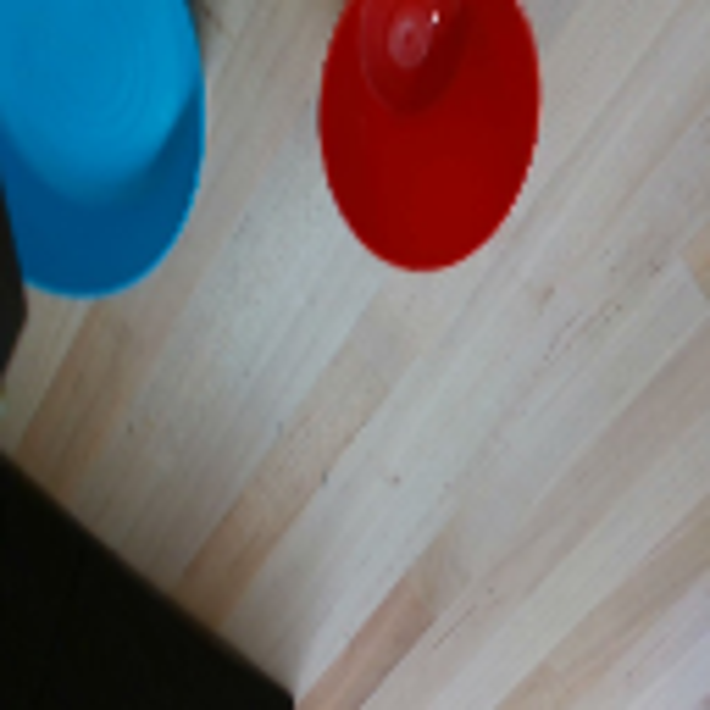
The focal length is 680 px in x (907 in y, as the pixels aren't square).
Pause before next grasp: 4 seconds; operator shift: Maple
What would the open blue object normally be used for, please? Holding food or drink
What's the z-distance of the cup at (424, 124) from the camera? 11.7 inches
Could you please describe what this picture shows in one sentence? A blue round container and a red round container sit on a light wooden surface, with dark shapes at the left edge and lower left corner.
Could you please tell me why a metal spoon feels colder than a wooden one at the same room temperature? Metal conducts heat away from your hand faster than wood does.
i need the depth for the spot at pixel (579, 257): 13.5 inches
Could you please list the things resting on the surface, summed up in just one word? Dishware
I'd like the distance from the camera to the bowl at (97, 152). 13.0 inches
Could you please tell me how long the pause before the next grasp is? 4 seconds
